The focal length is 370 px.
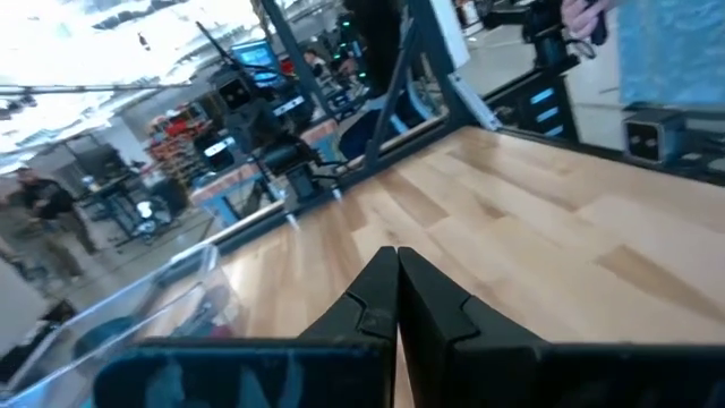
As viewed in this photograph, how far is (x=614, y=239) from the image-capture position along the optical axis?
0.310m

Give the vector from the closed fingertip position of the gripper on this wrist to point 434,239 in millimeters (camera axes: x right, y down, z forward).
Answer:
(72, 19, 327)

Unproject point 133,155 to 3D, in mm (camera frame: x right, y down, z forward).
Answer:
(-2471, -555, 3874)

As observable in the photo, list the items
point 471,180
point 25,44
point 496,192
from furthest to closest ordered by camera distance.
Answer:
1. point 25,44
2. point 471,180
3. point 496,192

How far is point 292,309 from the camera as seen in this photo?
44.9 cm

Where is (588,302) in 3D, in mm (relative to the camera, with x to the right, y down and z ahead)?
(167, 70, 272)

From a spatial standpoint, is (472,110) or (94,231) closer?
(472,110)

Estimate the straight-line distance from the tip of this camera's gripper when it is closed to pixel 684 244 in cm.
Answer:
28.7

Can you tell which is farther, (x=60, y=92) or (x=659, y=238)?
(x=60, y=92)

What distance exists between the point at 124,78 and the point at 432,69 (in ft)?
13.036

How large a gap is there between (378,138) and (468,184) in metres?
0.299

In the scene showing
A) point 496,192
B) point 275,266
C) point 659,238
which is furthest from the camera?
point 275,266

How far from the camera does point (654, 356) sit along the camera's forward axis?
0.113ft

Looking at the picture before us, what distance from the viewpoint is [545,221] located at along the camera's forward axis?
372 mm

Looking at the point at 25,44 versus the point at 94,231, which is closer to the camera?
the point at 25,44

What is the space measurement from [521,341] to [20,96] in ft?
16.241

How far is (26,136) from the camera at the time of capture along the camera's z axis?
3618 millimetres

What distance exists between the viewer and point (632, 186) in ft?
1.166

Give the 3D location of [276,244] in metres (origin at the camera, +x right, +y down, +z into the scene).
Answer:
(-0.157, 0.065, 0.654)

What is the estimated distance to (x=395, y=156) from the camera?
760 mm

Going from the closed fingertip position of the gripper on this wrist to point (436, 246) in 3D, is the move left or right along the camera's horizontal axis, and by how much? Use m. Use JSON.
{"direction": "right", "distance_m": 0.072}

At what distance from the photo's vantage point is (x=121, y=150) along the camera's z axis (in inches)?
151.01

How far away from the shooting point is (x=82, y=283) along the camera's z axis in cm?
377.1

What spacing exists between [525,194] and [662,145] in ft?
0.445

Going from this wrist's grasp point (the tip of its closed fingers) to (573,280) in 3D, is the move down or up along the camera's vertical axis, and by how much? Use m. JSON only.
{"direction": "down", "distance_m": 0.040}

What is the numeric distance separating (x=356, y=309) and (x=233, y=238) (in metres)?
0.737

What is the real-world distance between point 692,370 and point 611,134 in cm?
45.6
